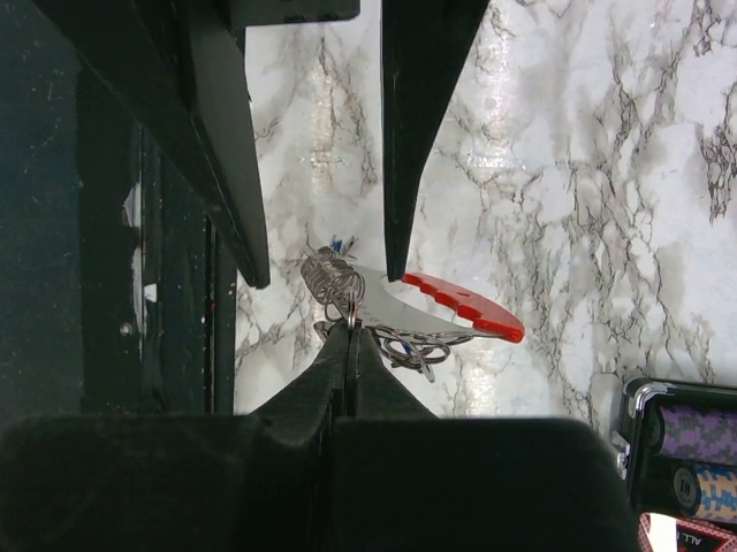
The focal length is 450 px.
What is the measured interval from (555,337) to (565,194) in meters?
0.113

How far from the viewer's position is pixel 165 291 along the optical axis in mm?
406

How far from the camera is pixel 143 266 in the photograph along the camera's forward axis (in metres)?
0.405

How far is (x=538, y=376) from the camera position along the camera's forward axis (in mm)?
368

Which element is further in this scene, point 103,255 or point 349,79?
point 103,255

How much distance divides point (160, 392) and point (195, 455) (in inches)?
17.13

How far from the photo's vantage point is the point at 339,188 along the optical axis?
14.75 inches

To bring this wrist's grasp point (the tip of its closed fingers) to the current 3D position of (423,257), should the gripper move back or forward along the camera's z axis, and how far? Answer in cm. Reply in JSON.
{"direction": "forward", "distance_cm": 22.2}

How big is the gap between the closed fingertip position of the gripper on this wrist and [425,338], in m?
0.024

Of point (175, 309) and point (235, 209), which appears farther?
point (175, 309)

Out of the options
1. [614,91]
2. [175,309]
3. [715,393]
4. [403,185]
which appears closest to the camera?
[403,185]

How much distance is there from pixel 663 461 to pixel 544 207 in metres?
0.212

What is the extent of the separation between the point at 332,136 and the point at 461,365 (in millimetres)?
217

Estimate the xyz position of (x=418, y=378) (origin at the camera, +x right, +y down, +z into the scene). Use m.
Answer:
(0.040, 0.085, 0.381)

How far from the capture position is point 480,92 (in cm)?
35.1

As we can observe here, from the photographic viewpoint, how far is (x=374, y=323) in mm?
157

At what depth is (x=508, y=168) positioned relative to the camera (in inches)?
13.95

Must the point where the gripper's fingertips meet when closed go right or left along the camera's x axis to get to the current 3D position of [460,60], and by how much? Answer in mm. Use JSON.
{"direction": "right", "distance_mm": 24}

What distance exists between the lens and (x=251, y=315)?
0.397 meters

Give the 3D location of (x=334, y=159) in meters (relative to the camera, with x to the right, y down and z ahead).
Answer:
(-0.031, -0.098, 0.373)

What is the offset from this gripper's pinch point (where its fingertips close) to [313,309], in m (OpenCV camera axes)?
(-0.043, 0.007, 0.239)

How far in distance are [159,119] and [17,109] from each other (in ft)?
1.419

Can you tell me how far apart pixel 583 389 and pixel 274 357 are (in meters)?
0.260

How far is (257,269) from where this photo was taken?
0.136 m

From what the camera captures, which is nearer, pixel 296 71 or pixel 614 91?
pixel 614 91

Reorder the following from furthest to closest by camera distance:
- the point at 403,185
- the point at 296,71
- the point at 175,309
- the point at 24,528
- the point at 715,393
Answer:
the point at 175,309
the point at 296,71
the point at 715,393
the point at 403,185
the point at 24,528

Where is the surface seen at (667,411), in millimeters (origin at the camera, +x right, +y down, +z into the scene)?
(212, 95, 320)
